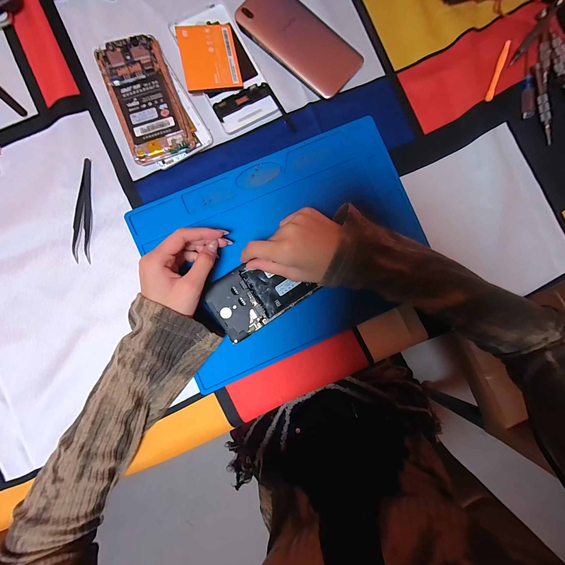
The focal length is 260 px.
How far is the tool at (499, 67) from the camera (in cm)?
32.9
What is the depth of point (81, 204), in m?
0.289
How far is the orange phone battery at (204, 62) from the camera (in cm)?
30.6
